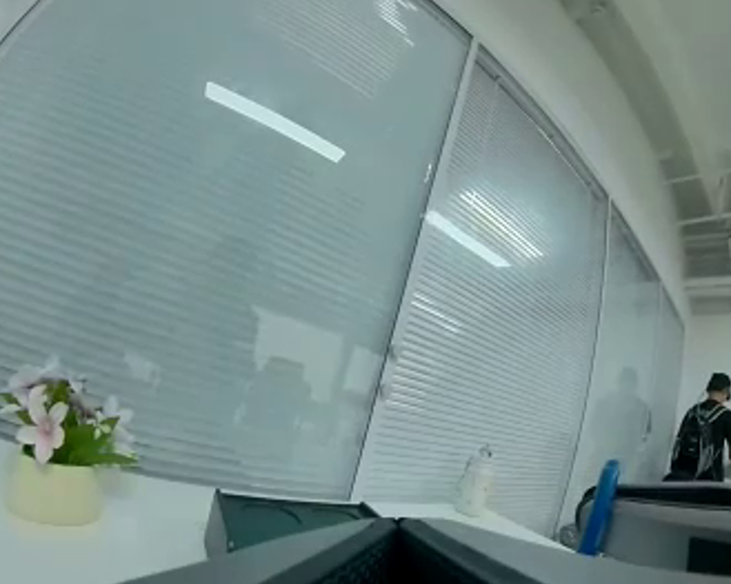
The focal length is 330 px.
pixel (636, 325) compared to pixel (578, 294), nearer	pixel (578, 294)
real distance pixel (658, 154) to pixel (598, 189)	1.78 m
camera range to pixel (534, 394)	1.08 m
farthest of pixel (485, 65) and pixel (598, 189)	pixel (598, 189)
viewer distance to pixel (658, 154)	2.35 m
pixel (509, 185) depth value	1.13 m
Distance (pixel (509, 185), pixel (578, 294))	0.60 m
